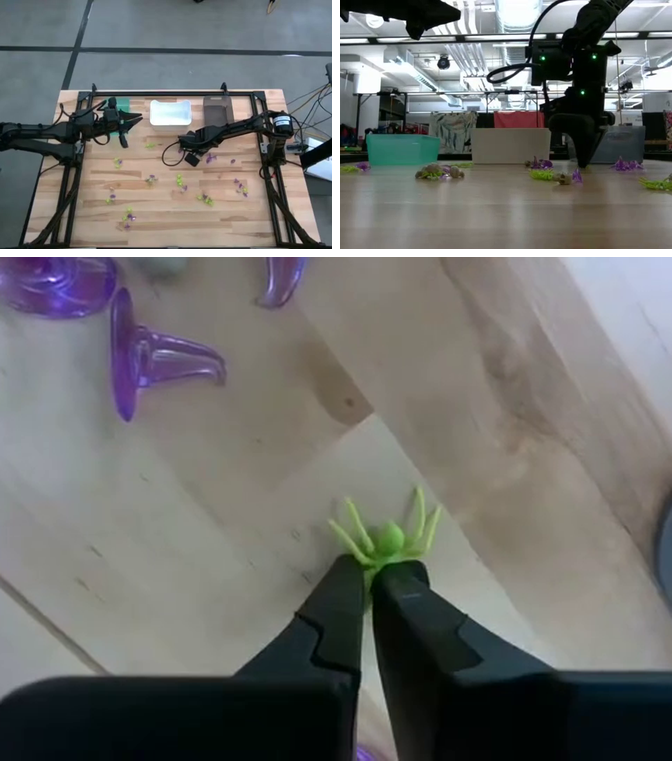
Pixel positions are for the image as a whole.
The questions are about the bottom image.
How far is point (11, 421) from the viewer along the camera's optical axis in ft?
0.29

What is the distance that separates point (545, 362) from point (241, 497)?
0.08 meters

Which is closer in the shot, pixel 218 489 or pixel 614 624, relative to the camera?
pixel 218 489

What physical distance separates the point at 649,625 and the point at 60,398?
0.16 metres

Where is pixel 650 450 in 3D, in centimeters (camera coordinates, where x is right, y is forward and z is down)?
(8.1, 11.7, -1.5)

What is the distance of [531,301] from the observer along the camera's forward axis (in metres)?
0.10

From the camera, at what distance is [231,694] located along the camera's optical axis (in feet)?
0.11

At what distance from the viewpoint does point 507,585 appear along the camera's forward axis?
11.7 cm

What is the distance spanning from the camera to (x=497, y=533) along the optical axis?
0.11 metres

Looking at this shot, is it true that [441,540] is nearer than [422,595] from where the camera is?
No

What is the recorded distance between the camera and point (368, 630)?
105mm

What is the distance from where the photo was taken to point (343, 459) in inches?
4.02

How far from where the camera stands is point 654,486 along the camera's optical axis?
11.9 centimetres

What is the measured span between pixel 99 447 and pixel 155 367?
2.0 centimetres

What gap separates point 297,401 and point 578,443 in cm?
7.0

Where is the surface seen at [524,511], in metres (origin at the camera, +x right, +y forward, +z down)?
(0.047, 0.113, 0.000)

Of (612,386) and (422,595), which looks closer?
(422,595)
